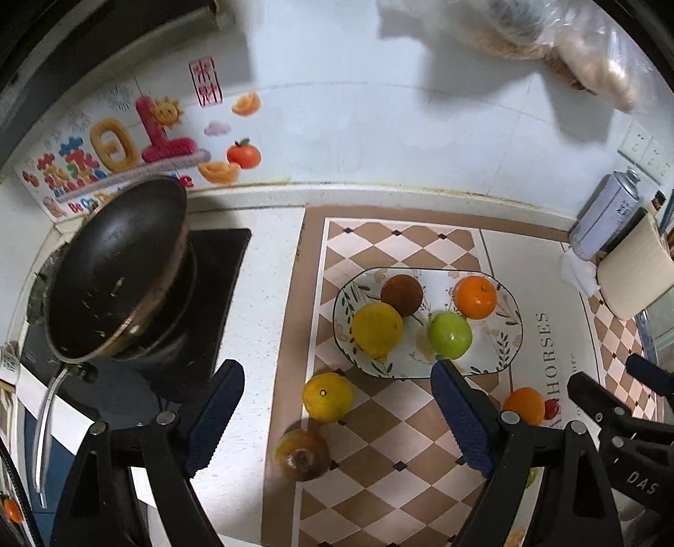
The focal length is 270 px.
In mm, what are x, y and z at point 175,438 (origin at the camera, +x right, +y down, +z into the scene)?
(-50, 51, 60)

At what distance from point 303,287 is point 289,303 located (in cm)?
3.3

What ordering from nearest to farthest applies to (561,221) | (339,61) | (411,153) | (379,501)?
(379,501) < (339,61) < (411,153) < (561,221)

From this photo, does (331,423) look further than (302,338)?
No

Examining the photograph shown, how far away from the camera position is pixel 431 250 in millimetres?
434

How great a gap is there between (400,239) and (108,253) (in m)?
0.53

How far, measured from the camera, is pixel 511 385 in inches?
11.98

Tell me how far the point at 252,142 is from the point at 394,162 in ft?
0.78

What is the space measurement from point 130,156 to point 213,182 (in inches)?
7.98

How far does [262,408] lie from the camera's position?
307mm

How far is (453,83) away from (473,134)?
96mm

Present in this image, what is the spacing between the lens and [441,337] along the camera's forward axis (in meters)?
0.30

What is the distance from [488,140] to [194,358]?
0.57 m

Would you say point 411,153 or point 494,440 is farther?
point 411,153

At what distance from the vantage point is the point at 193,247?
0.45 m

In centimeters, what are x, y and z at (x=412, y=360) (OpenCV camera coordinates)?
(9.8, 11.2, 32.7)

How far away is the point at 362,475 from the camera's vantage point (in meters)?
0.26

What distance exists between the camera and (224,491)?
0.24 metres

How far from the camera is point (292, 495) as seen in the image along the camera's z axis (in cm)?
24.3

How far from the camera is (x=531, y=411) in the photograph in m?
0.24

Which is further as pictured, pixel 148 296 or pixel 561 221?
pixel 561 221

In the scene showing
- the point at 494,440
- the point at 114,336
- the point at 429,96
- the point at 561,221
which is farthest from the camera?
the point at 561,221

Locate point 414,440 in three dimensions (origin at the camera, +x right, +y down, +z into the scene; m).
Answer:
(0.098, 0.208, 0.278)
